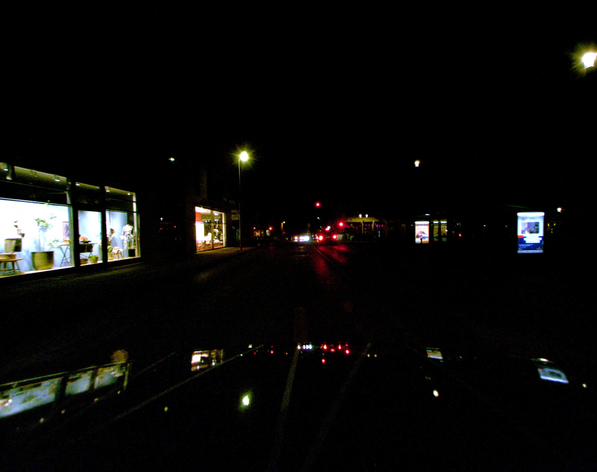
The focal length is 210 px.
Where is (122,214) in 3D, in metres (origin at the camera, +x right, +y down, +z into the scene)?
(-9.68, -1.29, 11.49)

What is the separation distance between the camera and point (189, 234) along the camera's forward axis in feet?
49.2

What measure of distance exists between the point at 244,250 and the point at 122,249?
9.42 m

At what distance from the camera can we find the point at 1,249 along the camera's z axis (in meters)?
6.32

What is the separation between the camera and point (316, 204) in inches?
1346

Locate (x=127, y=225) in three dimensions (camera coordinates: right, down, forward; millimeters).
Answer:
(-9328, -719, 11349)

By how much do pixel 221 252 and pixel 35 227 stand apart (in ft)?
34.5

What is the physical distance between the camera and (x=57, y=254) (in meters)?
7.80

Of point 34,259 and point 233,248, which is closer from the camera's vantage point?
point 34,259

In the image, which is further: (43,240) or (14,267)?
(43,240)

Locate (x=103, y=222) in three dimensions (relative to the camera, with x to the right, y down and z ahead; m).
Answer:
(-8.12, -0.64, 8.67)

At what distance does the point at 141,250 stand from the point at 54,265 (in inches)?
126

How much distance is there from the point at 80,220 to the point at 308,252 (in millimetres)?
13177

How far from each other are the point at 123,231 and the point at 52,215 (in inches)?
101

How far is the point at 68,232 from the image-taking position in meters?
8.11

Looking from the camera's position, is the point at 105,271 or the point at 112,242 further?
the point at 112,242

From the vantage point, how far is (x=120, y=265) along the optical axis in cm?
943

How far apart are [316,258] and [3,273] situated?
12269 mm

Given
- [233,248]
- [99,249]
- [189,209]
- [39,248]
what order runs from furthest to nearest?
[233,248], [189,209], [99,249], [39,248]

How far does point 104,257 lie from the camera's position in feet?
28.6

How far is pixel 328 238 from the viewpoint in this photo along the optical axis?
2400cm

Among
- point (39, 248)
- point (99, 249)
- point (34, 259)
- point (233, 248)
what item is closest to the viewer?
point (34, 259)

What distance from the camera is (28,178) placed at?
7271 millimetres
